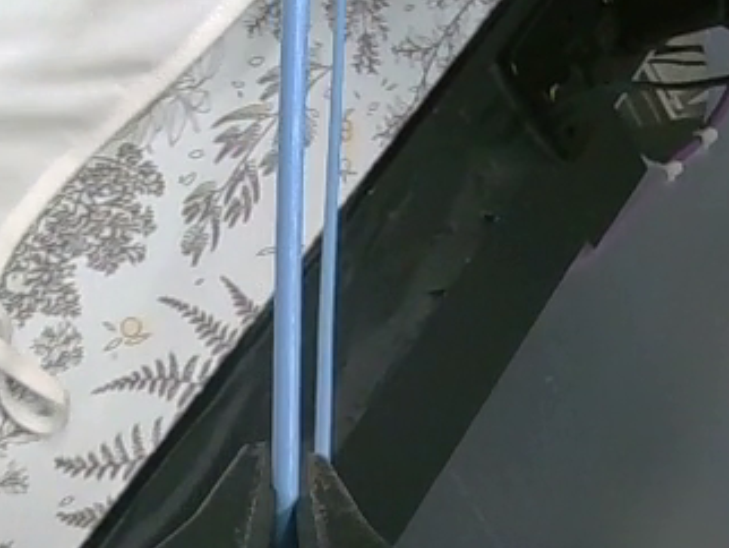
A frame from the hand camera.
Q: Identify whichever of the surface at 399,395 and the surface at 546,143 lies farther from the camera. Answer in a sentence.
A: Between the surface at 399,395 and the surface at 546,143, the object deeper in the scene is the surface at 546,143.
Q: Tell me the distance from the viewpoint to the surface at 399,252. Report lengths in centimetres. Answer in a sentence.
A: In camera coordinates, the surface at 399,252 has a depth of 40.8 cm.
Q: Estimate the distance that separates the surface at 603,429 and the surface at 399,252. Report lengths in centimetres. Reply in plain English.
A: Straight-line distance, the surface at 603,429 to the surface at 399,252: 17.5 cm.
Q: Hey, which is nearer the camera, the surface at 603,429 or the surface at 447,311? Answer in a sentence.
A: Of the two, the surface at 603,429 and the surface at 447,311, the one nearest the camera is the surface at 447,311.
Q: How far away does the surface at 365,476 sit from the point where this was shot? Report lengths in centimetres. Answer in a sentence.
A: In this image, the depth of the surface at 365,476 is roughly 39.3 cm.
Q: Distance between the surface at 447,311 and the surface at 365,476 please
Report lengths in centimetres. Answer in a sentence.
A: The distance separating the surface at 447,311 and the surface at 365,476 is roughly 8.8 cm.
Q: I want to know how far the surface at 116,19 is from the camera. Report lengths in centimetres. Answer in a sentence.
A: The distance between the lens and the surface at 116,19 is 32.6 cm.
